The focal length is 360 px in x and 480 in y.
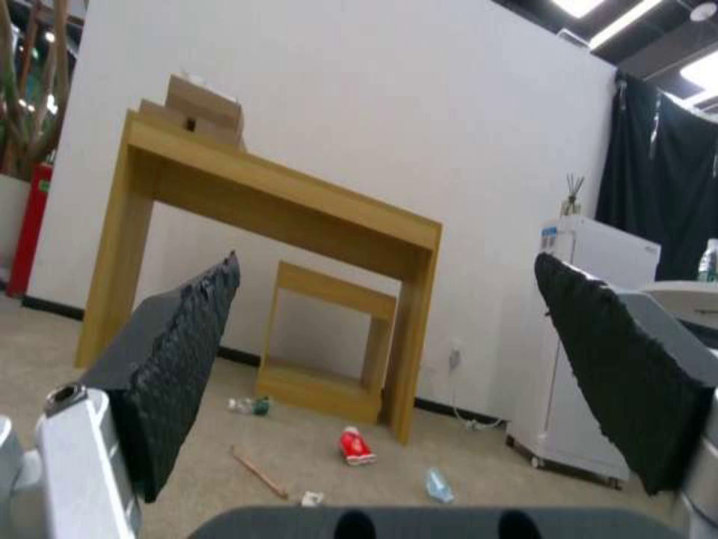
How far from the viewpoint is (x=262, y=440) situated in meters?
1.211

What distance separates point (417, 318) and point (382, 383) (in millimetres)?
309

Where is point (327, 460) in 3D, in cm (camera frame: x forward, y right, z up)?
(122.5, -10.7, -48.5)

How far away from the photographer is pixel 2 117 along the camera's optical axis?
1.975m

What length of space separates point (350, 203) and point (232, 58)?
1051 millimetres

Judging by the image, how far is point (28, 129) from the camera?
6.779 feet

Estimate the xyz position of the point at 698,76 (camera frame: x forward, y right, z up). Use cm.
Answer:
(475.3, 454.2, 195.1)

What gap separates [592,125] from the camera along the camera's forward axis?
8.178 ft

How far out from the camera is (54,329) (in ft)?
5.262

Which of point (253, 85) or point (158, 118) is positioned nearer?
point (158, 118)

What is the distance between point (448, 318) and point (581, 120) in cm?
142.5

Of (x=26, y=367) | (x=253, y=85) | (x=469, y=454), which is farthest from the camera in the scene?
(x=253, y=85)

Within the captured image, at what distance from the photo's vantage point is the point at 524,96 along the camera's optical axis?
2.376 metres

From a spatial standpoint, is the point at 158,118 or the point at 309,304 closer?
the point at 158,118

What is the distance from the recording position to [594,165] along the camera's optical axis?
2.496 meters

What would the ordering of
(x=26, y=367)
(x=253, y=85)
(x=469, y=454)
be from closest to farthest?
(x=26, y=367) → (x=469, y=454) → (x=253, y=85)

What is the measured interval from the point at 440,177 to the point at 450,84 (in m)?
0.450

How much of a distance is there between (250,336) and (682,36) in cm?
620.7

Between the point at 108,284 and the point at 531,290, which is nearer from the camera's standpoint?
the point at 108,284

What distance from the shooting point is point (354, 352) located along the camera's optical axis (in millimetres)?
2135

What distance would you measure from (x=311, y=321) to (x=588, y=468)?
1.577 m

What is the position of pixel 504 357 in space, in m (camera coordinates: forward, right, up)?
(2.350, 0.954, -0.427)

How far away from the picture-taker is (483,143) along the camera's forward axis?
2313 mm
